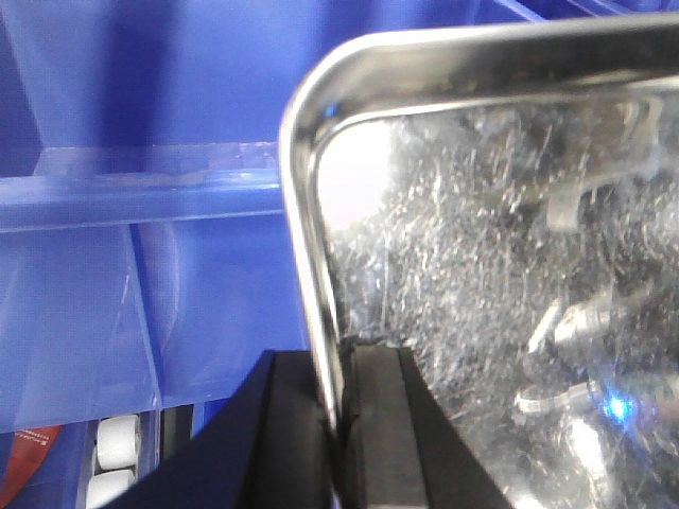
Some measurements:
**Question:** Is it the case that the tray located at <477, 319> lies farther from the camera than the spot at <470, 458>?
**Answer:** yes

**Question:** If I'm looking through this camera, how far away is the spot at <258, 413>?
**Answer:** The distance between the camera and the spot at <258, 413> comes out to 0.08 m.

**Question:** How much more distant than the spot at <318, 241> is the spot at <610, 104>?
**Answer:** Subtracting the depth of the spot at <318, 241> from that of the spot at <610, 104> gives 0.03 m.

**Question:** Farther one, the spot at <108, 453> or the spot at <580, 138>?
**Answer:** Comparing the spot at <580, 138> and the spot at <108, 453>, the more distant object is the spot at <108, 453>.

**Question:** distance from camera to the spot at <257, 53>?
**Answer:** In camera coordinates, the spot at <257, 53> has a depth of 0.48 m.

